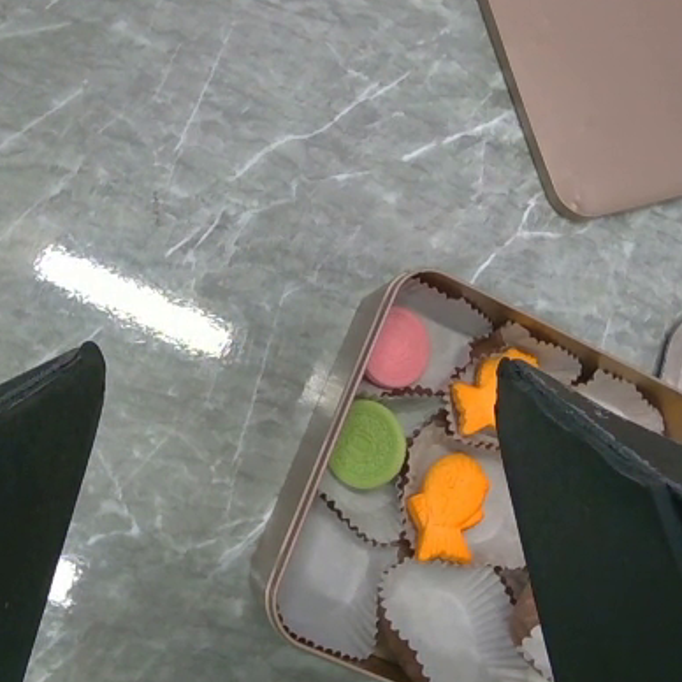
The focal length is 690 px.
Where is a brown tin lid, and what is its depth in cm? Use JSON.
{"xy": [633, 88], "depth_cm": 45.9}
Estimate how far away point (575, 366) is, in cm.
37.7
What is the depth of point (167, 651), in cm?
32.9
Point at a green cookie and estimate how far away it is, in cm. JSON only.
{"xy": [368, 457], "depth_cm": 34.3}
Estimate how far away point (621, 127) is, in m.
0.45
